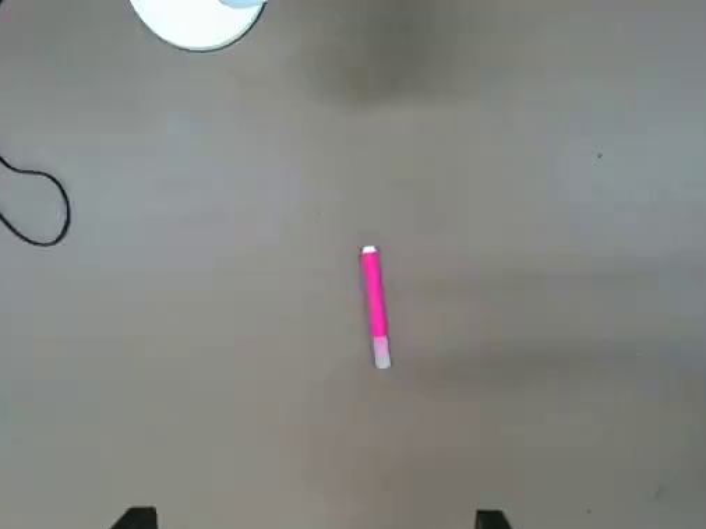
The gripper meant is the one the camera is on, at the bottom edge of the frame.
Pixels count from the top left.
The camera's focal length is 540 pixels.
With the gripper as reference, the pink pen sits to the right.
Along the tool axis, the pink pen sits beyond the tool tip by 43.5 cm.
